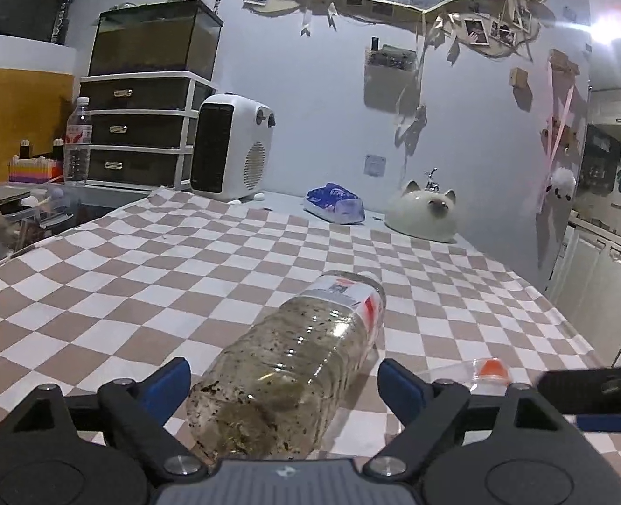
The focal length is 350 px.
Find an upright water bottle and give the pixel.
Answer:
(78, 142)

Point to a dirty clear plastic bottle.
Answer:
[300, 353]

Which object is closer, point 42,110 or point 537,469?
point 537,469

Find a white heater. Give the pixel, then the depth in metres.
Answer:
[234,152], 0.654 metres

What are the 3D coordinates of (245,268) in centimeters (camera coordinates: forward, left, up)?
(40.1, 7.6, -1.8)

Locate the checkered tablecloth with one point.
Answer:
[99,292]

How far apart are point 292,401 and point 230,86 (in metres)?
0.968

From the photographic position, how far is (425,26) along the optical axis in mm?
785

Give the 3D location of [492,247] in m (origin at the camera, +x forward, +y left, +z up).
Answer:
(0.952, -0.553, 0.024)

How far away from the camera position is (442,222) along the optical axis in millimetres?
740

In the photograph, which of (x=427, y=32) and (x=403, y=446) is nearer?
(x=403, y=446)

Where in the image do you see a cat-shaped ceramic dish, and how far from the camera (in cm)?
(423, 215), 73.5 cm

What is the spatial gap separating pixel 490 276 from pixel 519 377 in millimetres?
325

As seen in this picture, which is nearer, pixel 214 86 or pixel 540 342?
pixel 540 342

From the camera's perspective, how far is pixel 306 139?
92.5 centimetres

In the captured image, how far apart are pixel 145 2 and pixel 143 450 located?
3.995 feet

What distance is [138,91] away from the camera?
0.693 meters

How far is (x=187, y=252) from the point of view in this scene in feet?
1.358

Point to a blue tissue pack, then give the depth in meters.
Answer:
(335,203), 0.718 meters

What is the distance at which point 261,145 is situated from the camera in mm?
763

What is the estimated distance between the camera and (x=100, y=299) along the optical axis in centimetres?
27.0

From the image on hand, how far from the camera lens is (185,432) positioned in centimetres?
16.0

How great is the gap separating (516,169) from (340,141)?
1.728ft
